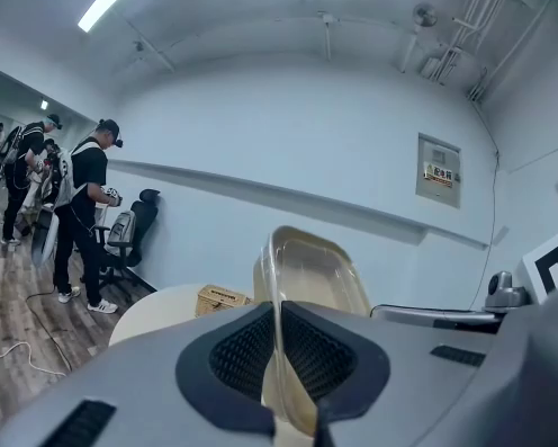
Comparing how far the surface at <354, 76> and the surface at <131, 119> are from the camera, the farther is the surface at <131, 119>.
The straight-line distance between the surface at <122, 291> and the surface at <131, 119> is 2.32 m.
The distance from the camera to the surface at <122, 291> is 1.25 m.
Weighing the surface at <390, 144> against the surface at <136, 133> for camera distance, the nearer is the surface at <390, 144>.
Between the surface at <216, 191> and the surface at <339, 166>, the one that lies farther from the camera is the surface at <216, 191>.
